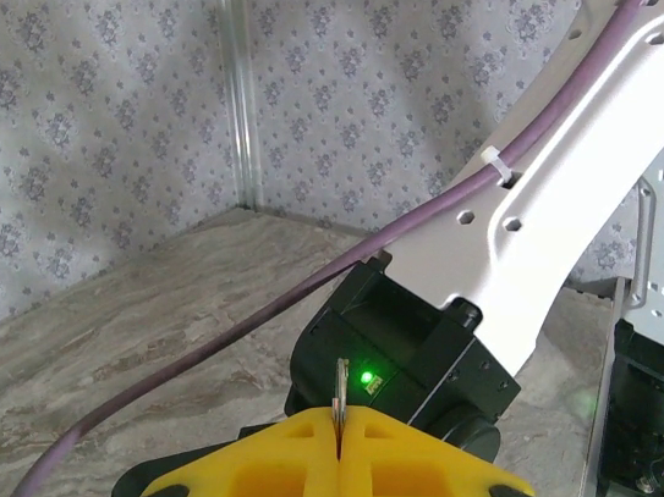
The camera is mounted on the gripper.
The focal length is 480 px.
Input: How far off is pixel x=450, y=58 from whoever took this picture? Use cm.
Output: 75.4
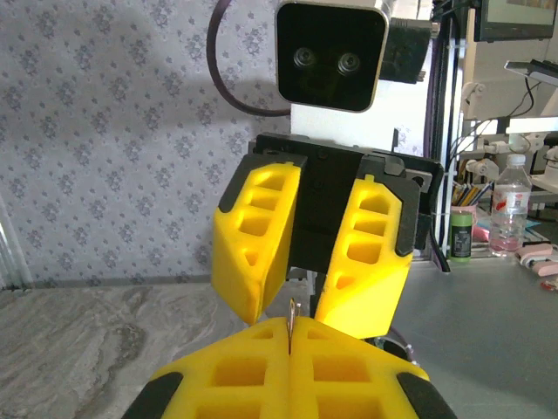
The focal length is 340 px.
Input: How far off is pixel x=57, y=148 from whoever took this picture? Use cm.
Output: 75.3
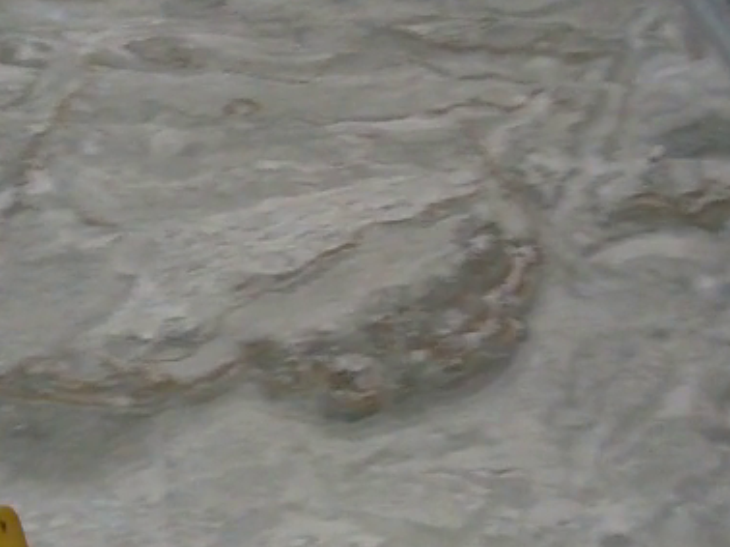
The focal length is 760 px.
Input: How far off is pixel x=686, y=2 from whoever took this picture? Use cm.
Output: 39.2
